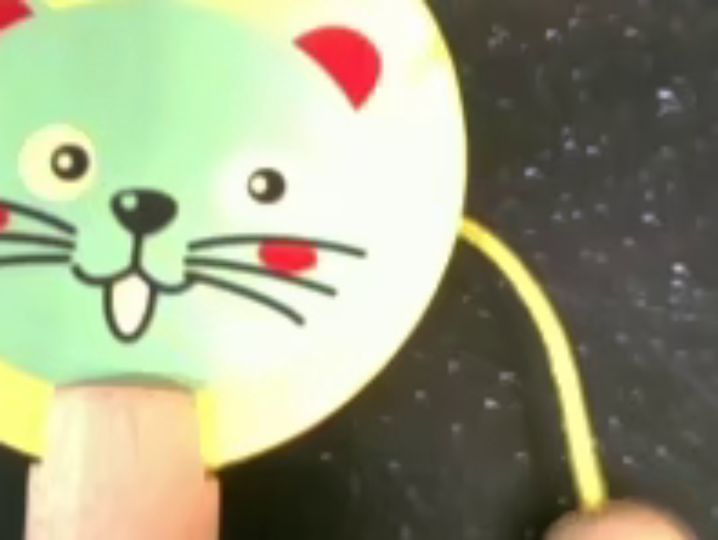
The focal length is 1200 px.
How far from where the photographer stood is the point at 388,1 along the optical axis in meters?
0.094

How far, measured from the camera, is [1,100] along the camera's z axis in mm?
88

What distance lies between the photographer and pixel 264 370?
0.296 ft

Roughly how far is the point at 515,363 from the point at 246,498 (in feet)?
0.086

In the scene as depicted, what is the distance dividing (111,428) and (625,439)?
47 millimetres

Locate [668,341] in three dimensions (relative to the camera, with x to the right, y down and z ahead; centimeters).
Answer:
(2.6, 0.7, 11.2)

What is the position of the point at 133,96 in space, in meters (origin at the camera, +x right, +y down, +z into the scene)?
(-0.017, -0.013, 0.089)

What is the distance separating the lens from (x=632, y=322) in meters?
0.112

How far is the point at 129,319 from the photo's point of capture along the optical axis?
3.47 inches

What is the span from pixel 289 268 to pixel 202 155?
11 millimetres

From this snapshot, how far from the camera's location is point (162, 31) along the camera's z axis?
90 mm

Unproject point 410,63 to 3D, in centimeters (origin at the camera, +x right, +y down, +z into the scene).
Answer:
(0.3, -1.5, 9.4)

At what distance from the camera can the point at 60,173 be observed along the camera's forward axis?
8.8 centimetres

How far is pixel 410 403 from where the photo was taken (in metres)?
0.107

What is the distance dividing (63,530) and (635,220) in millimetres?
58

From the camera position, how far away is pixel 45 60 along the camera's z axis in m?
0.088

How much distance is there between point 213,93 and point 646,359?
0.152 ft

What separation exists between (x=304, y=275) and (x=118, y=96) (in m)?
0.019
